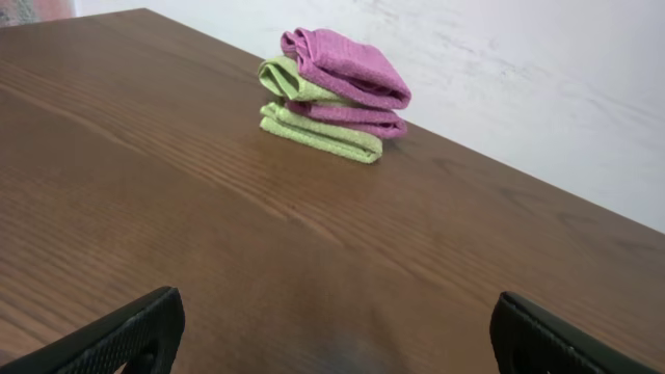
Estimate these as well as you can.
How far does the purple cloth located at (343, 65) sit to either side of the jaws?
right: 1.0 centimeters
What's the distance to the purple cloth located at (343, 65) from the camera position?
38.5 centimeters
How far vertically does the purple cloth located at (343, 65) sit from the gripper's forward line, in the gripper's own frame?
up: 2.7 centimeters
